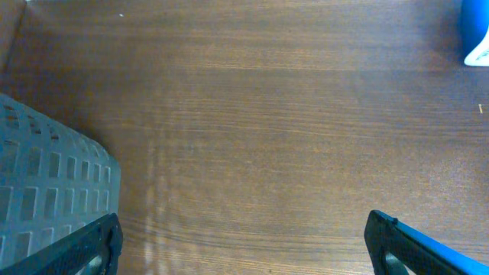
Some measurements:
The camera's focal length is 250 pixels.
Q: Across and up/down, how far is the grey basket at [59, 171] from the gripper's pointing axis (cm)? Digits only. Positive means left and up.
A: 18.4, -6.5
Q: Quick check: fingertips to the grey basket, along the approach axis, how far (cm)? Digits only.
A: 13.3
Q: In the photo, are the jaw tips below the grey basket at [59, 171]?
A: yes
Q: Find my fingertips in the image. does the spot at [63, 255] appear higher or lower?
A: lower
